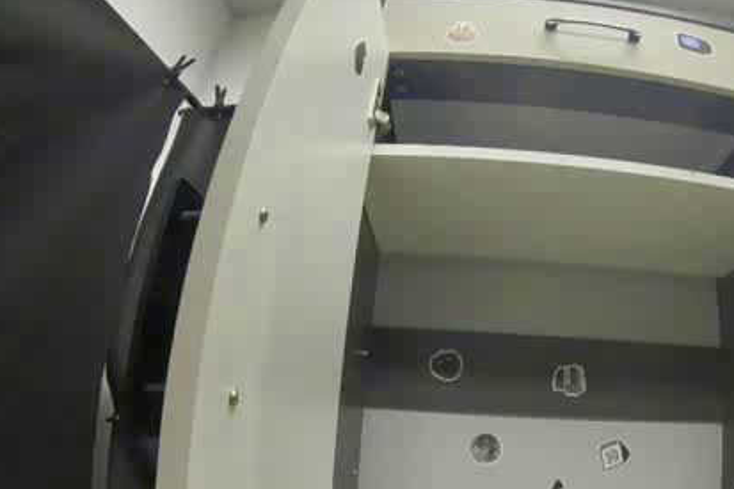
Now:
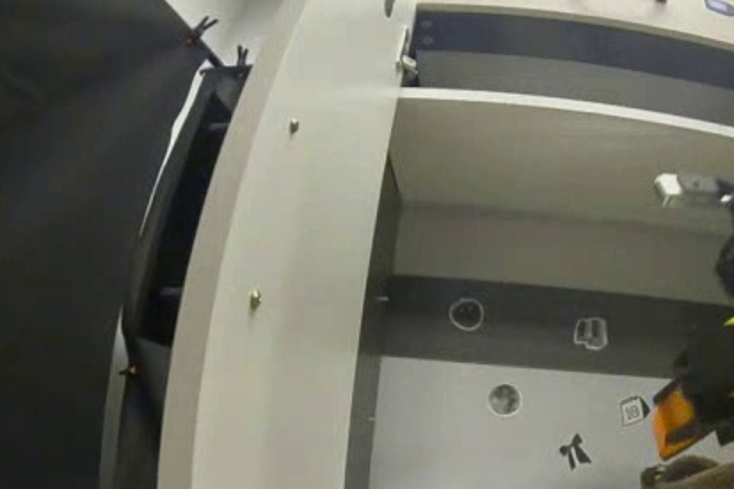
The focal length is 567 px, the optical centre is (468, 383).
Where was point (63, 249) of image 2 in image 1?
[47, 298]
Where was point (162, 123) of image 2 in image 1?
[142, 169]
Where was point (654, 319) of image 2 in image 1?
[632, 363]
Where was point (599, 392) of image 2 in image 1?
[579, 437]
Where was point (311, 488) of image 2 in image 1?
out of view
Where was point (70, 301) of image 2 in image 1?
[55, 350]
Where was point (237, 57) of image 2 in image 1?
[215, 98]
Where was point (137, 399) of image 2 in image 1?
[126, 447]
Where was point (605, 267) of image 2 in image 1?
[581, 313]
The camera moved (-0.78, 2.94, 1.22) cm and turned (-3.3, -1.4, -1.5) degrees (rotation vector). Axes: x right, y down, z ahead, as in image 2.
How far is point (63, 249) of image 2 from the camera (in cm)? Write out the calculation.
In image 1: (47, 298)
Lens distortion: too large to triangulate
Depth ~ 74.3 cm
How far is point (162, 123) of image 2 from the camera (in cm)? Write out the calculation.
In image 1: (142, 169)
Lens distortion: too large to triangulate
Depth ~ 98.6 cm
